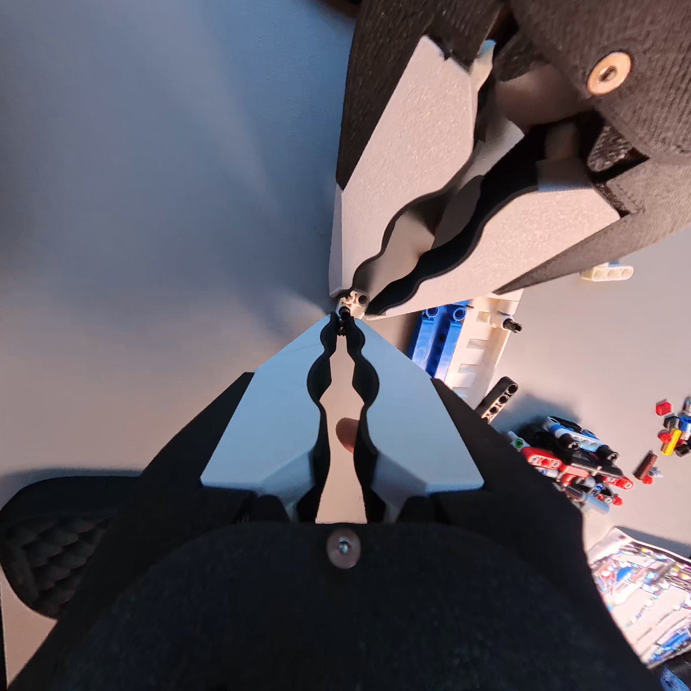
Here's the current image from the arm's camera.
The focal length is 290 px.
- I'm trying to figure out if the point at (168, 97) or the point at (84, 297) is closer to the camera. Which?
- It looks like the point at (168, 97) is nearer.
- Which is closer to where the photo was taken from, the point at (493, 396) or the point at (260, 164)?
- Pretty sure it's the point at (260, 164).
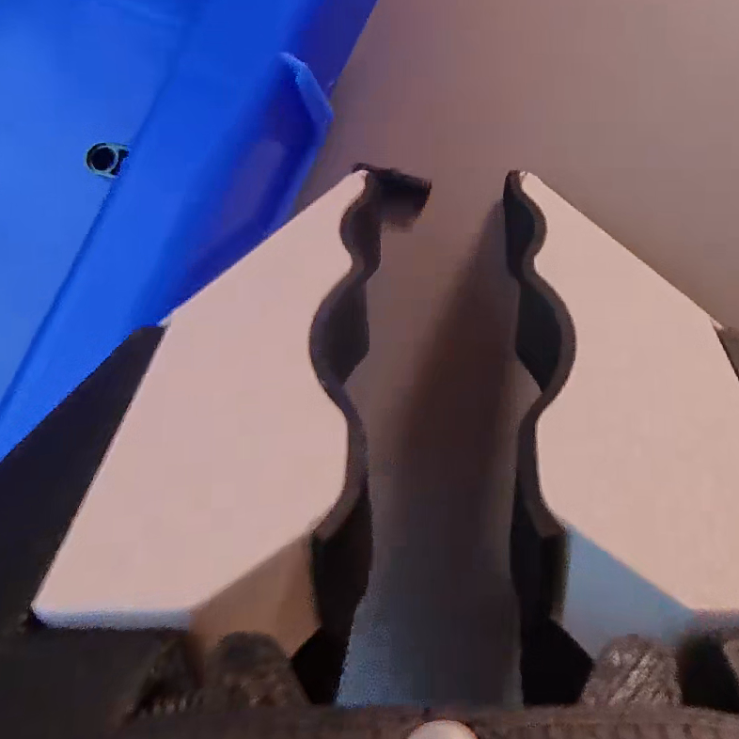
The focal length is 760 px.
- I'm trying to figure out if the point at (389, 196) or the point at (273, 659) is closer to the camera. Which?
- It looks like the point at (273, 659) is nearer.
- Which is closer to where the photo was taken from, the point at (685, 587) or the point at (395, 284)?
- Pretty sure it's the point at (685, 587).
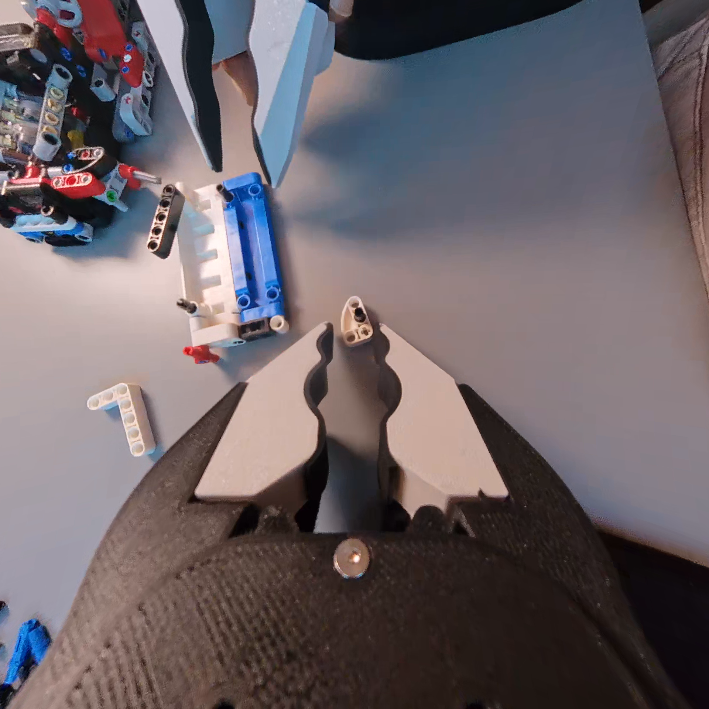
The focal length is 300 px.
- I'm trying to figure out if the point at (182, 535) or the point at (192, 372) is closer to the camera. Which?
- It looks like the point at (182, 535) is nearer.
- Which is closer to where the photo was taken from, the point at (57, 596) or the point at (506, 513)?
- Pretty sure it's the point at (506, 513).
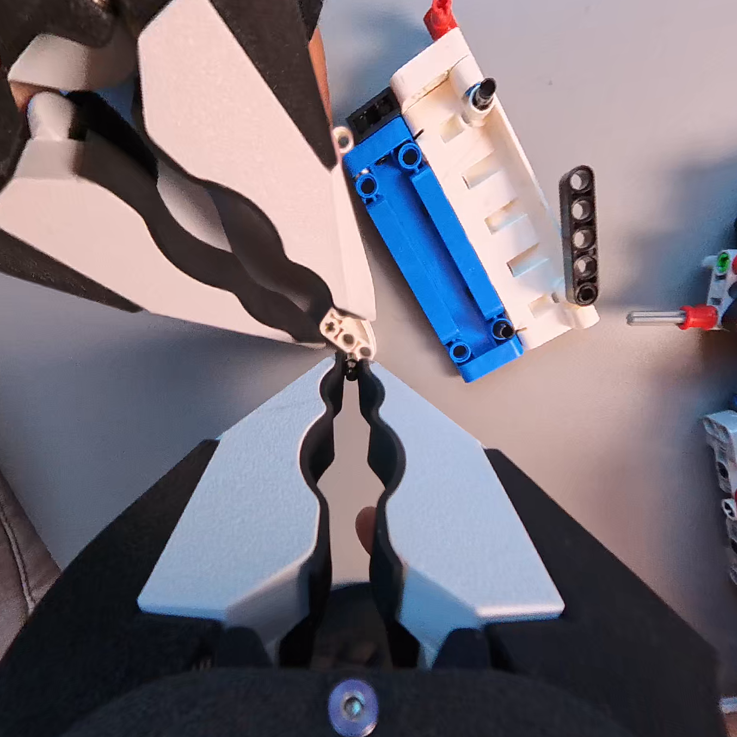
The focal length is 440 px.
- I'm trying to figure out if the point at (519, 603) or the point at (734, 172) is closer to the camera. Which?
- It looks like the point at (519, 603) is nearer.
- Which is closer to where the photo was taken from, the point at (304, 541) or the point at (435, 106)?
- Pretty sure it's the point at (304, 541).
